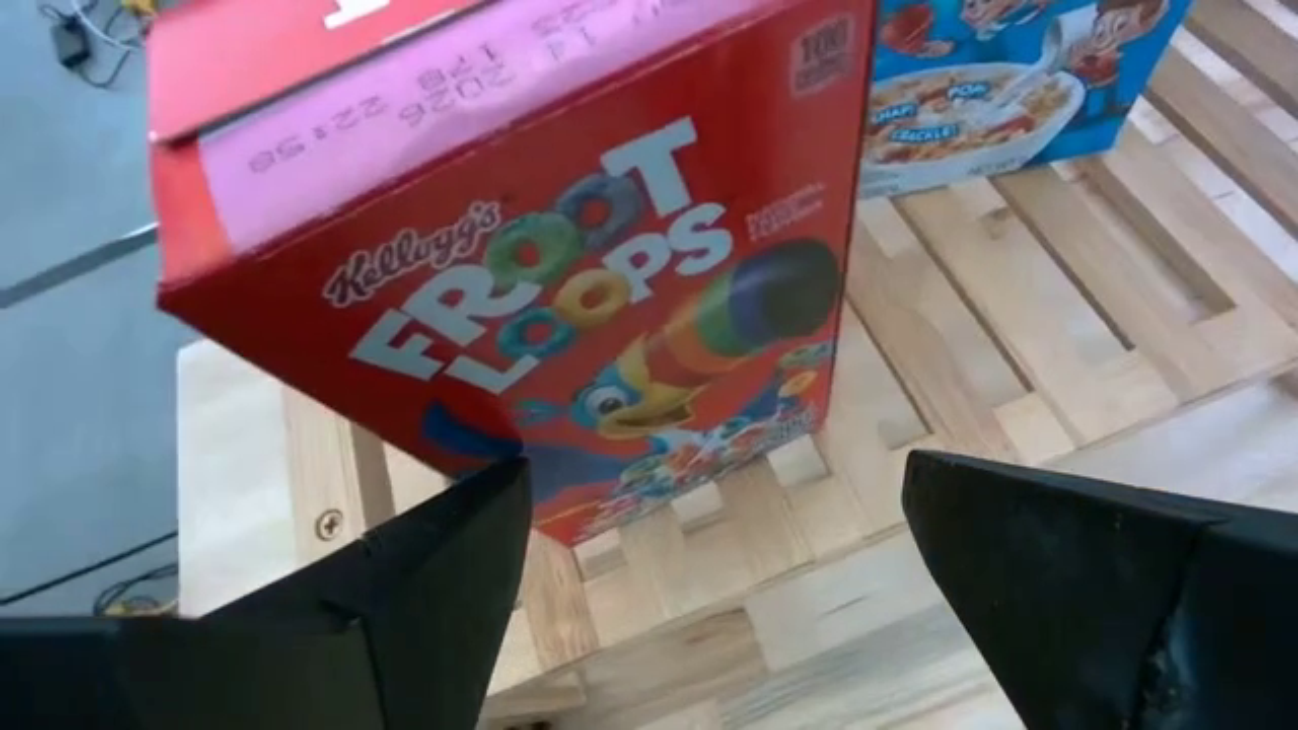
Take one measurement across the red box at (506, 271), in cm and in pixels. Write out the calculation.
Real span ≈ 8.6 cm
Edges: (165, 271), (842, 271)
Span in the image = 842 − 165 = 677 px
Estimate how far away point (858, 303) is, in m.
0.178
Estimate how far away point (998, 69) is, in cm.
14.9
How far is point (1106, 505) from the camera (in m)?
0.068
